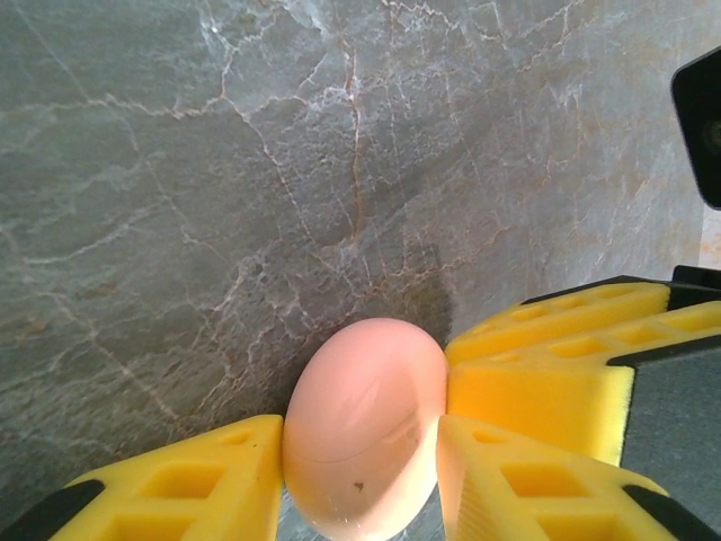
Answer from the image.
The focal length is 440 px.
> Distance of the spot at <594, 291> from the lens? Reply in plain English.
Relative to the camera, the spot at <594, 291> sits at a depth of 129 mm.
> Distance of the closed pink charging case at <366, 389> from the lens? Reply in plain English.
Relative to the camera, the closed pink charging case at <366, 389> sits at a depth of 89 mm.
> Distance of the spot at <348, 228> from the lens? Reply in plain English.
Relative to the camera, the spot at <348, 228> sits at a depth of 106 mm.
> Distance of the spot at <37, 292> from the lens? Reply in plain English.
Relative to the camera, the spot at <37, 292> sits at a depth of 64 mm.
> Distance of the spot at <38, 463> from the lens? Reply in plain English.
Relative to the camera, the spot at <38, 463> sits at a depth of 67 mm.
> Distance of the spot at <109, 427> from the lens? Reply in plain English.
Relative to the camera, the spot at <109, 427> sits at a depth of 73 mm.
